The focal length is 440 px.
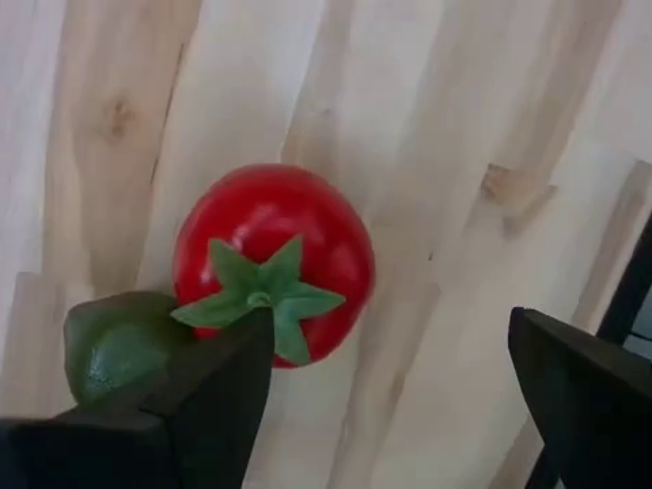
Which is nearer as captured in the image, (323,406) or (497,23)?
(497,23)

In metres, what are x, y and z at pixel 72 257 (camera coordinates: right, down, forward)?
(-0.102, 0.005, 0.183)

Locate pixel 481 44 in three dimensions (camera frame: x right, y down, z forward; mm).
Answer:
(66, -85, 182)

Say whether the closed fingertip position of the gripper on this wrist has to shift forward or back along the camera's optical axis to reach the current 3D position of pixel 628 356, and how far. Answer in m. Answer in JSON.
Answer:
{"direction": "back", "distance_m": 0.035}

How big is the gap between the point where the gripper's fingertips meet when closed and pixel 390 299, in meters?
0.10

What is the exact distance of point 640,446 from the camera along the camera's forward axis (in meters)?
0.06

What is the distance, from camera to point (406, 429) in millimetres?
227

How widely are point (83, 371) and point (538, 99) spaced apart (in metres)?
0.21

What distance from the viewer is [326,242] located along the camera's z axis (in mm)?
138

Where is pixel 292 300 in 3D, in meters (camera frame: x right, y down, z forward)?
(-0.009, 0.017, 0.130)

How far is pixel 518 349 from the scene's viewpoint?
98mm

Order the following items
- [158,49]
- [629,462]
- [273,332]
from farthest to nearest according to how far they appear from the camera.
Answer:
[158,49]
[273,332]
[629,462]

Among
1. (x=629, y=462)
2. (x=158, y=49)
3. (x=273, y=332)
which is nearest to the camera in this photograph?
(x=629, y=462)

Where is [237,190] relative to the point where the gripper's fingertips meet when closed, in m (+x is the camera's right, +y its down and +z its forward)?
(-0.045, -0.037, 0.033)

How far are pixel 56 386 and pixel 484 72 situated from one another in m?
0.23

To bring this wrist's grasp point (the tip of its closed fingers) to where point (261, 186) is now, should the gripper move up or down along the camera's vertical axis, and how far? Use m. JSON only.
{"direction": "up", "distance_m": 0.038}

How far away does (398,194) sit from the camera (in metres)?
0.20

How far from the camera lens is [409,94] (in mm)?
184

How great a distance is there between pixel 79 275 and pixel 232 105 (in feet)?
0.31

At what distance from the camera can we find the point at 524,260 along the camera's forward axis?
0.21m

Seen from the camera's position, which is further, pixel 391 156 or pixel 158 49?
pixel 391 156

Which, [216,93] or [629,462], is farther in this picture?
[216,93]

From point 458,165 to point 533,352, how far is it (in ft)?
0.40

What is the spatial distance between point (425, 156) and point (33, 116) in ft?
0.51

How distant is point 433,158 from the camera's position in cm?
19.2

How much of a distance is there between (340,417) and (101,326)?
12.1 centimetres

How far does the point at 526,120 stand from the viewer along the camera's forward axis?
19.3 cm
